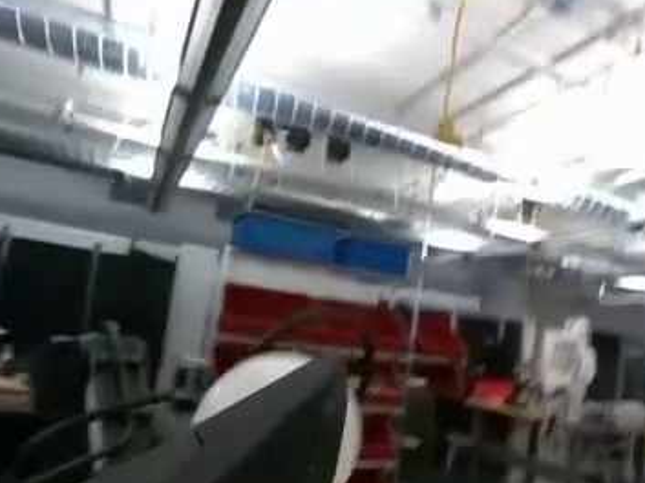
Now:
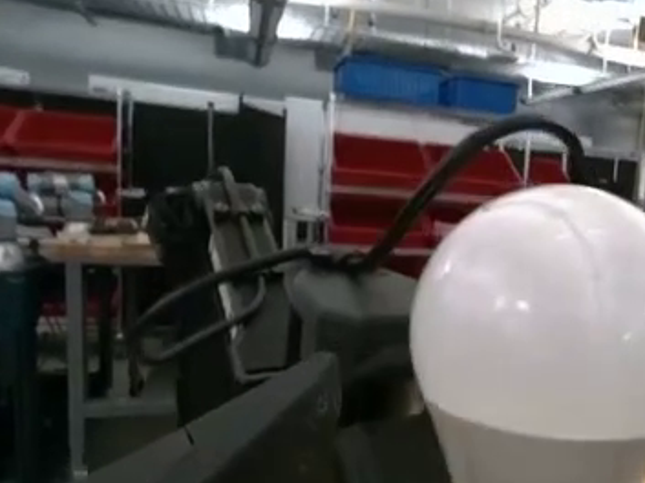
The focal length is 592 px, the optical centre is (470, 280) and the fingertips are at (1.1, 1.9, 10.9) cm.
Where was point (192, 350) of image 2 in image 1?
[62, 480]
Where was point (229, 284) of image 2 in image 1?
[100, 422]
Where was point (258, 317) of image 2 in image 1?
[123, 453]
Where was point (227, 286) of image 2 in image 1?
[98, 423]
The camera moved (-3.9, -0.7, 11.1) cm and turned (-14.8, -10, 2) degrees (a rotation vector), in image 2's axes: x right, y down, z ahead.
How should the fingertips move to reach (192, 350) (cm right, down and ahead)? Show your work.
Same point in image 1: (62, 480)
Lens distortion: small, but the shift is too small to rely on once the turn is undone
Depth by eye ≈ 31.7 cm
Right of the camera = (x − centre x) × depth ÷ focal length = (192 − 470) × 31.7 ÷ 592 = -14.9 cm
Down from the camera = (y − centre y) × depth ÷ focal length = (350 − 280) × 31.7 ÷ 592 = 3.7 cm
From the fingertips = (right, down, depth) − fingertips = (-14.9, 3.7, 31.7) − (1.1, 1.9, 10.9) = (-16.0, 1.8, 20.8) cm
Between the fingers? no
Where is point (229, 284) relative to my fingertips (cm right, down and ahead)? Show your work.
Same point in image 1: (100, 422)
Lens distortion: small, but the shift is too small to rely on once the turn is undone
Depth by eye ≈ 30.5 cm
Right of the camera = (x − centre x) × depth ÷ focal length = (229 − 470) × 30.5 ÷ 592 = -12.4 cm
Down from the camera = (y − centre y) × depth ÷ focal length = (284 − 280) × 30.5 ÷ 592 = 0.2 cm
From the fingertips = (right, down, depth) − fingertips = (-12.4, 0.2, 30.5) − (1.1, 1.9, 10.9) = (-13.5, -1.7, 19.6) cm
Between the fingers? no
